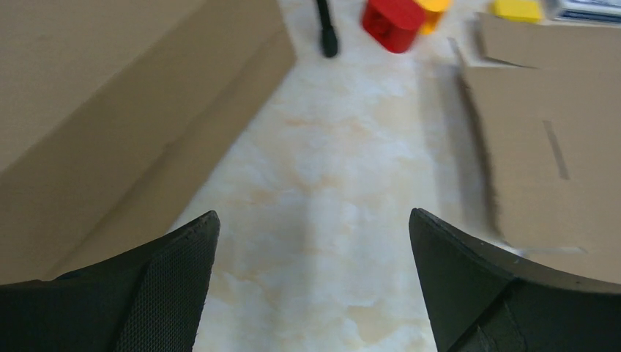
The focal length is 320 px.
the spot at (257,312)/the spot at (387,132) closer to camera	spot at (257,312)
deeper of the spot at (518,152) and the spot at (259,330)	spot at (518,152)
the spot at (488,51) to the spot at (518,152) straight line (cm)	10.8
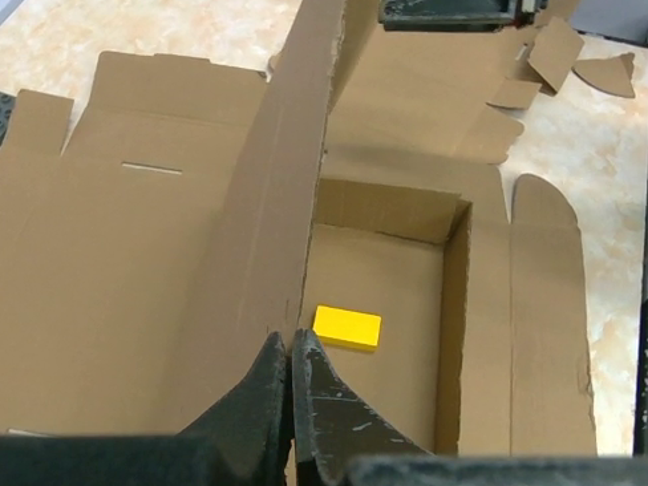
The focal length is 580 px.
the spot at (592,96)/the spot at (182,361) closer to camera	spot at (182,361)
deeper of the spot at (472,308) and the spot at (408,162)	spot at (408,162)
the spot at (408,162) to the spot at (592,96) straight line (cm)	22.0
